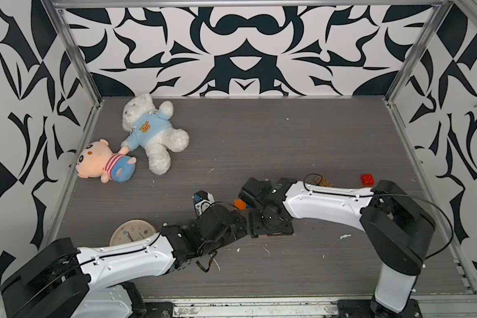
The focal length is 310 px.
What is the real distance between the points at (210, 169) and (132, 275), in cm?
52.4
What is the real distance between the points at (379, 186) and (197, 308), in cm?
54.3
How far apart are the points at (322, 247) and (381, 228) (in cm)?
42.6
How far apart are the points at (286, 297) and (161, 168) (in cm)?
49.8
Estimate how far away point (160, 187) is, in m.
0.976
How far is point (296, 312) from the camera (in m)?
0.767
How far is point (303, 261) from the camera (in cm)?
84.3
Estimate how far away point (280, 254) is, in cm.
85.5
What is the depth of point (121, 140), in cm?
104.4
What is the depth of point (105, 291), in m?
0.592
